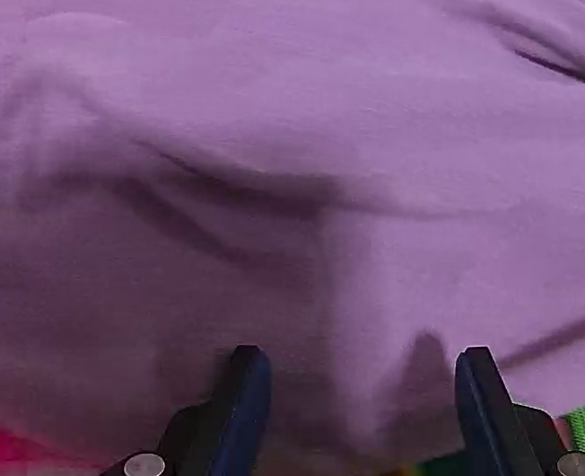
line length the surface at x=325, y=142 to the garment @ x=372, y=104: 0.022 meters
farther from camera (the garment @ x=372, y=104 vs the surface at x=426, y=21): The surface at x=426, y=21
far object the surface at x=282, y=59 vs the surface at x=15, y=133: The surface at x=282, y=59
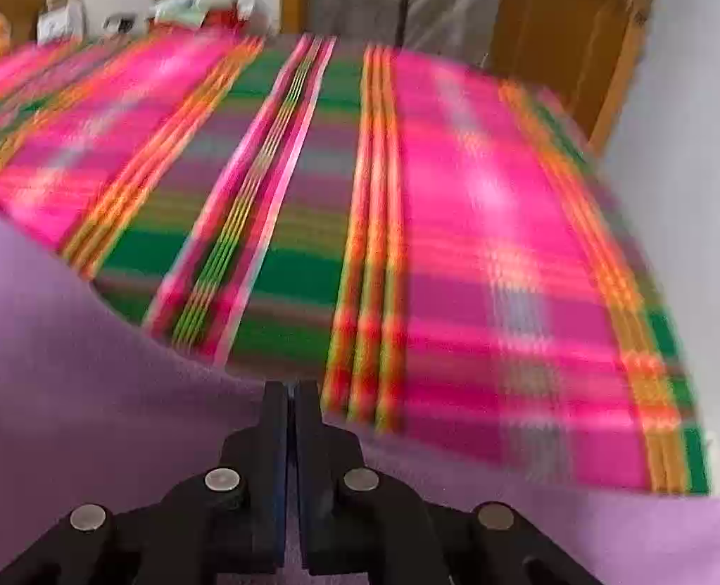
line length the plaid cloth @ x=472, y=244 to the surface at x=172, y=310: 0.155 meters
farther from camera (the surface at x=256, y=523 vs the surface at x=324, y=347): The surface at x=324, y=347
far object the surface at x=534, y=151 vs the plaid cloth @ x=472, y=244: The surface at x=534, y=151
